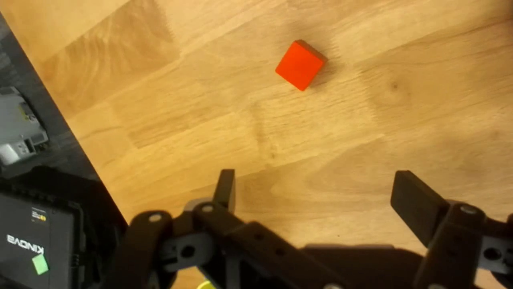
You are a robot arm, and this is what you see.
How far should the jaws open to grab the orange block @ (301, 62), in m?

0.033 m

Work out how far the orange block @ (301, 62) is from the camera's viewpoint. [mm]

262 mm

